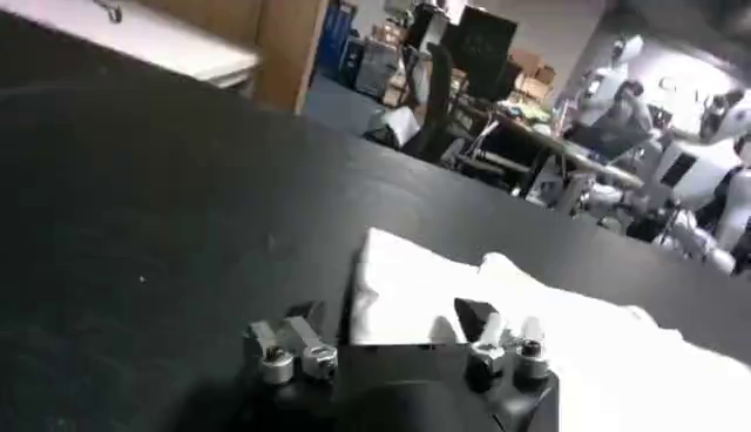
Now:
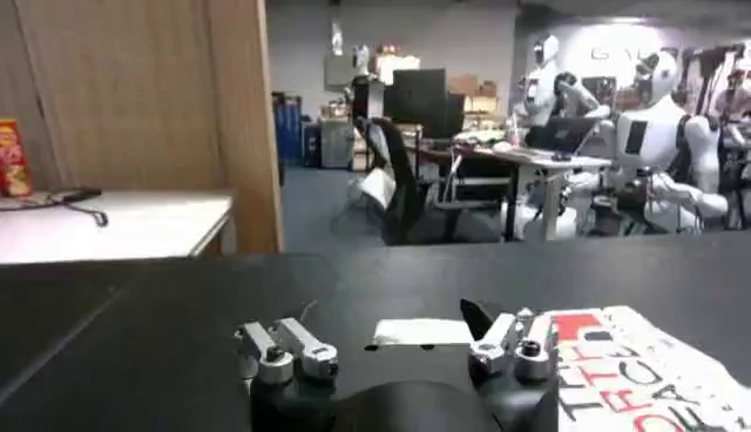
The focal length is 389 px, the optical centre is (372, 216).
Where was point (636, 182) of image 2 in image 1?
[661, 211]
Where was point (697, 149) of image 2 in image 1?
[733, 204]
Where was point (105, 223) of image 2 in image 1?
[117, 21]
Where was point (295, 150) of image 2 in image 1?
[332, 61]
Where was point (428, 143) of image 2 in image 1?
[469, 100]
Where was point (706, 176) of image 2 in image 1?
[729, 233]
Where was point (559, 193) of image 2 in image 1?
[578, 194]
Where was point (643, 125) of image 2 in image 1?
[691, 160]
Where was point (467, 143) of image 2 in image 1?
[508, 113]
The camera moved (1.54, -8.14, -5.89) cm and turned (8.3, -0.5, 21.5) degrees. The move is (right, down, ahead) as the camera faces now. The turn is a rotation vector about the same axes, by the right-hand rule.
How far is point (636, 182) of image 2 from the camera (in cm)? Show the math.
Same point in image 1: (661, 211)
Lens distortion: small
Without the rotation = (661, 211) rotated by (-8.3, 0.5, -21.5) degrees = (651, 160)
Disparity in y = 160 - 182 = -22 px
Pixels from centre = 160 - 216 = -56 px
Depth = (focal length * move down - pixels from centre * move ahead) / disparity = (389 * (-8.14) - (-56) * (-5.89)) / (-22) = (-3166.46 - 329.84) / (-22) = -3496.3 / (-22) = 158.9 cm
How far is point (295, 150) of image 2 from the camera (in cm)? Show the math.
Same point in image 1: (332, 61)
Lens distortion: small
Without the rotation = (332, 61) rotated by (-8.3, 0.5, -21.5) degrees = (295, 145)
Disparity in y = 145 - 150 = -5 px, too small to triangulate
Estimated depth ≈ 688.0 cm
